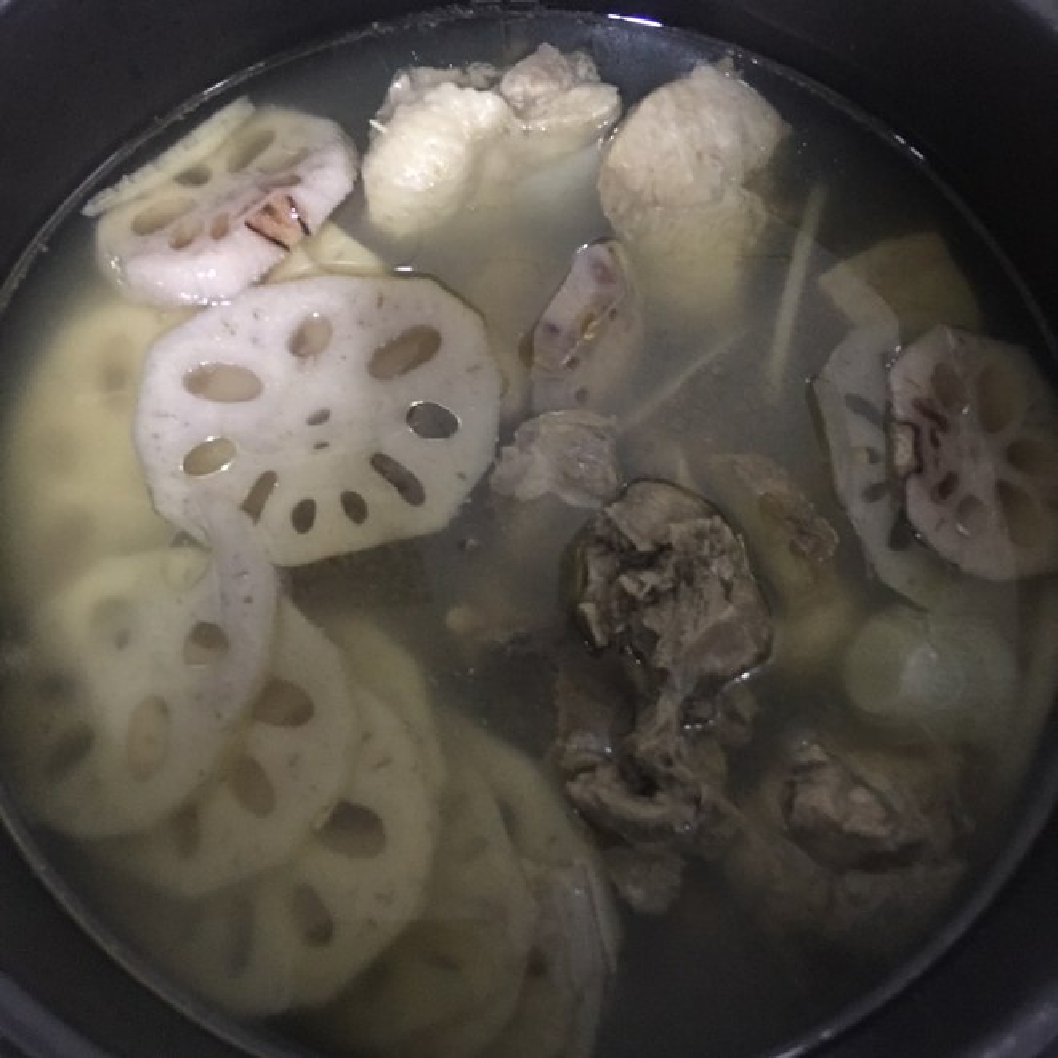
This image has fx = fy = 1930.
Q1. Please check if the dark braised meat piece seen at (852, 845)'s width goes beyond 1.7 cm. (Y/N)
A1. Y

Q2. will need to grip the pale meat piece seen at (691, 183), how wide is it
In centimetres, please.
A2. 3.4

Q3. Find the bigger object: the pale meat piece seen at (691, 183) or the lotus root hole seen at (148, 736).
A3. pale meat piece

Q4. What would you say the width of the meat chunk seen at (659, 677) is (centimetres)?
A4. 3.6

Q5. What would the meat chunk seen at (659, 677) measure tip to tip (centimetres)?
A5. 7.8

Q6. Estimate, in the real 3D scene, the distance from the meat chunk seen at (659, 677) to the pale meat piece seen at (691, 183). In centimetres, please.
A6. 11.1

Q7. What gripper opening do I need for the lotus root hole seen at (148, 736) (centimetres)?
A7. 0.8

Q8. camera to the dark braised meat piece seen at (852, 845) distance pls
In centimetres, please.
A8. 34.3

